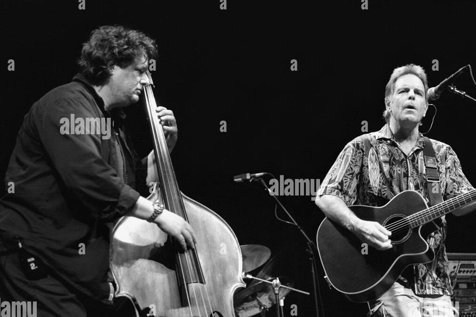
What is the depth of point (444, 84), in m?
3.26
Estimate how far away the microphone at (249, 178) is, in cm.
318.4
